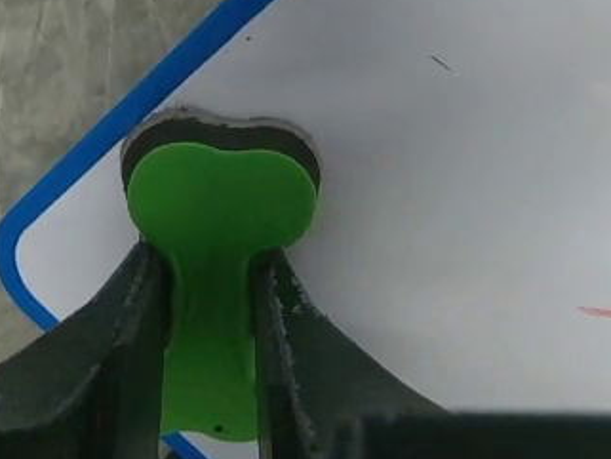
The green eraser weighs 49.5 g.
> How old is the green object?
Can't tell from the photo.
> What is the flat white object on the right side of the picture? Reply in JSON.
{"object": "whiteboard"}
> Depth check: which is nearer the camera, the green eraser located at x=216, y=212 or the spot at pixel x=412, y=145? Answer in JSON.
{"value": "green eraser located at x=216, y=212"}
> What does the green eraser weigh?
49.5 g
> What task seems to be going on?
The gripper seems to be wiping a whiteboard with an eraser.
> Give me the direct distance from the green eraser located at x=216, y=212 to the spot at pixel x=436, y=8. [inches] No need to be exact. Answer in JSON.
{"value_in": 2}
